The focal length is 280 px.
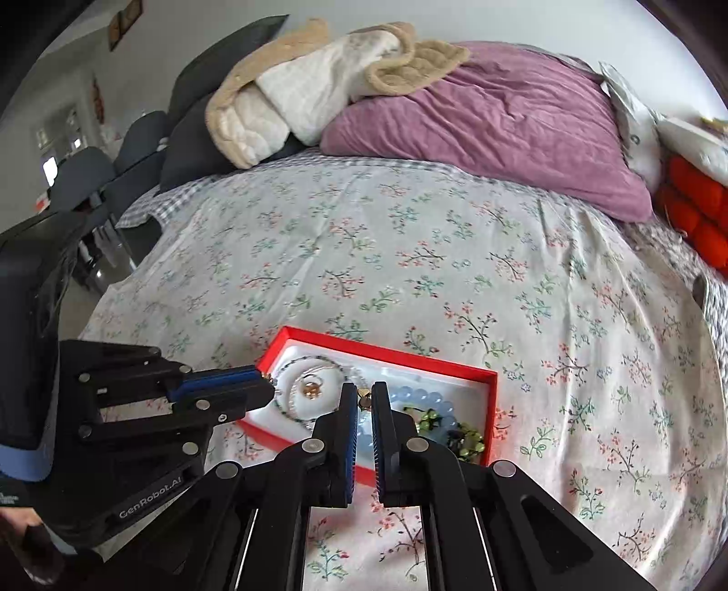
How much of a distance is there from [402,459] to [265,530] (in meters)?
0.047

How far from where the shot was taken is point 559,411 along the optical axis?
207 millimetres

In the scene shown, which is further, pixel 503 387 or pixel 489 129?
pixel 489 129

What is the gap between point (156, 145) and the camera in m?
0.931

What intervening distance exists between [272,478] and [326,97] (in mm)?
778

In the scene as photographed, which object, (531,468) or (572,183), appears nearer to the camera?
(531,468)

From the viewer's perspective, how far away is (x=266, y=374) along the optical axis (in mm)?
219

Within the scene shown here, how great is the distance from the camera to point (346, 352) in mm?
229

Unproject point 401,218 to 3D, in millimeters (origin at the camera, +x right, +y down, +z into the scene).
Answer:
(52, -146, 381)

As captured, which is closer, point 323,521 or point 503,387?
point 323,521

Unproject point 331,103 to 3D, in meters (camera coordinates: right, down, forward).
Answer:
(-0.086, -0.554, 0.555)

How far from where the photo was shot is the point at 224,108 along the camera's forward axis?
0.524 m

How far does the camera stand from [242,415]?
13.4cm

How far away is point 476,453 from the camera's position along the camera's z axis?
0.154 metres

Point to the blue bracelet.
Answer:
[423, 398]

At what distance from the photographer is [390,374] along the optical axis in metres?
0.216

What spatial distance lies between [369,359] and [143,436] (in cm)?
17.2

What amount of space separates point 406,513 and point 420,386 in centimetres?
10.1
